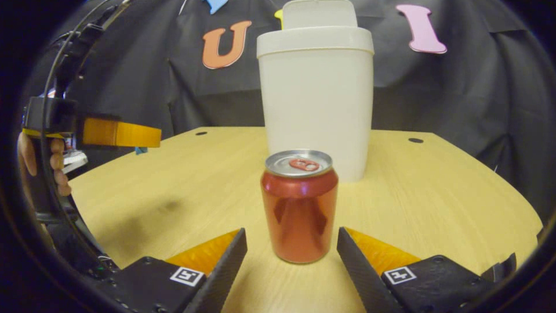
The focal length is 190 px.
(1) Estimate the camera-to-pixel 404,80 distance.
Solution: Around 51.2 cm.
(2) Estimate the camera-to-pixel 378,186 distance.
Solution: Around 27.6 cm.
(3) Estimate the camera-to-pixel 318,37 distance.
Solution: Around 21.7 cm.
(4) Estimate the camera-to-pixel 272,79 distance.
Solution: Around 27.8 cm.
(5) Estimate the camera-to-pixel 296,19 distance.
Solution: Around 35.4 cm.
